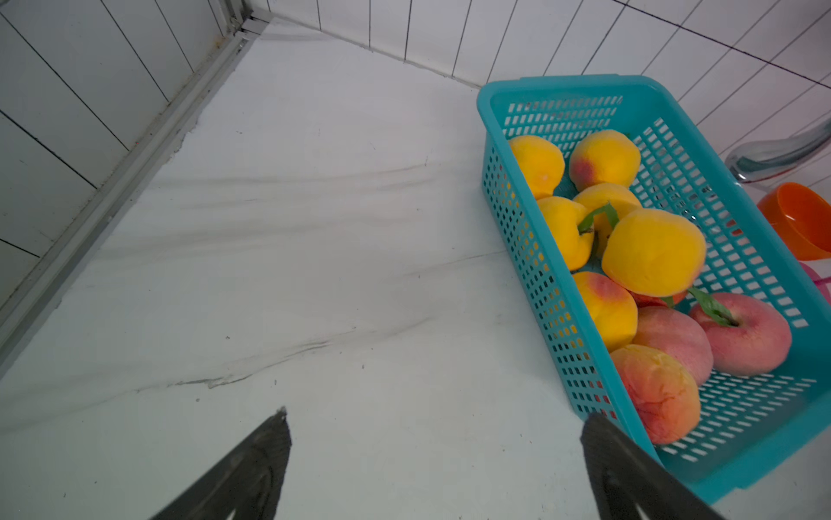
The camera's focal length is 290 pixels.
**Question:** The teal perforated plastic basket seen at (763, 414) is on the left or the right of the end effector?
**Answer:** right

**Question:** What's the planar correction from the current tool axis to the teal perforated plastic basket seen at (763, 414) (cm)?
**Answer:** 26.3 right, 11.4 down

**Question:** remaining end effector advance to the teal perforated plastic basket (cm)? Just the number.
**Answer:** 8.8

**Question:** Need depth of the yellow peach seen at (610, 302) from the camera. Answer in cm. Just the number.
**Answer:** 25.5

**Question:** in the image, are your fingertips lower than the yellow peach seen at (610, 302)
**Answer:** yes

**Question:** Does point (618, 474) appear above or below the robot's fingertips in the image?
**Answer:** below

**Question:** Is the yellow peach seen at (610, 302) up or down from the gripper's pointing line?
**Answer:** down

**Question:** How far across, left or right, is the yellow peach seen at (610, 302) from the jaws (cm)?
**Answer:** 16.2 right

